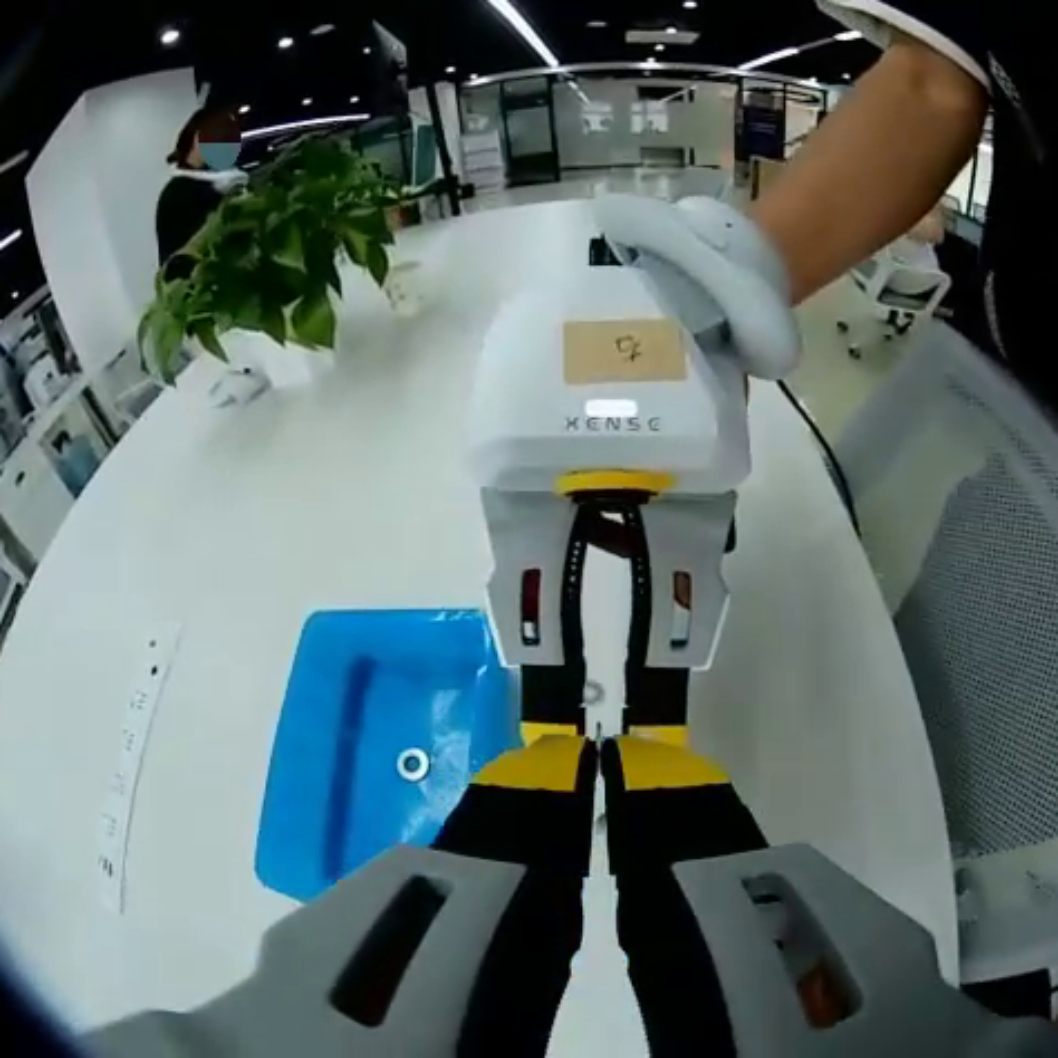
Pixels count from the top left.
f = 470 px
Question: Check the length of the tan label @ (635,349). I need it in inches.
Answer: 1 inch

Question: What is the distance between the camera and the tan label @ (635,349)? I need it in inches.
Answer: 4 inches

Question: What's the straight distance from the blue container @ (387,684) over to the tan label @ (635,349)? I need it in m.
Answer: 0.26 metres

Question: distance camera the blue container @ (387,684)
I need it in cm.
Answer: 26 centimetres

